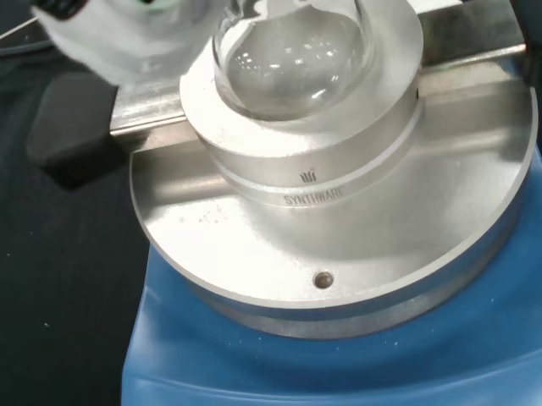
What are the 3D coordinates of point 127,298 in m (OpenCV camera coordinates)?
(-0.078, 0.050, 0.277)

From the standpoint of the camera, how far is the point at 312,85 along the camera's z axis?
150mm

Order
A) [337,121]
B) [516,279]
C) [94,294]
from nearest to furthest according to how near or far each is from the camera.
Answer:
[337,121] < [516,279] < [94,294]

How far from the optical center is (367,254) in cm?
15.2

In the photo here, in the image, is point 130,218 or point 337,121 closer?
point 337,121

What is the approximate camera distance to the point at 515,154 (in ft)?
0.511

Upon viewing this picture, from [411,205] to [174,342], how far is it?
0.098 meters

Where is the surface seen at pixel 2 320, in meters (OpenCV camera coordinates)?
(-0.151, 0.065, 0.292)

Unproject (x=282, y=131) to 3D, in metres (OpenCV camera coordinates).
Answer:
(0.003, -0.021, 0.150)

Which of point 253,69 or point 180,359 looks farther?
point 180,359

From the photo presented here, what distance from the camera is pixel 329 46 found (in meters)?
0.149

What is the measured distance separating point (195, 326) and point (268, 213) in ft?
0.182

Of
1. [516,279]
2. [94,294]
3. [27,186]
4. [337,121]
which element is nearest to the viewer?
[337,121]

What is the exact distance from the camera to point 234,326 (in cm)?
18.8

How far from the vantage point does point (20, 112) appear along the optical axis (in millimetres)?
388

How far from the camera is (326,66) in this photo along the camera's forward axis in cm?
14.9

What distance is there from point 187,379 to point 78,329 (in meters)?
0.121

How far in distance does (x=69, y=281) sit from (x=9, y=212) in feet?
0.258

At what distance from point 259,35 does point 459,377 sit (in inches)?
4.60

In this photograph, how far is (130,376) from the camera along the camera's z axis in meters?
0.185

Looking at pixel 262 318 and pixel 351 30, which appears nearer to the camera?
pixel 351 30

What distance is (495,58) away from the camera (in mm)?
150

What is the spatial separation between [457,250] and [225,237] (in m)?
0.071
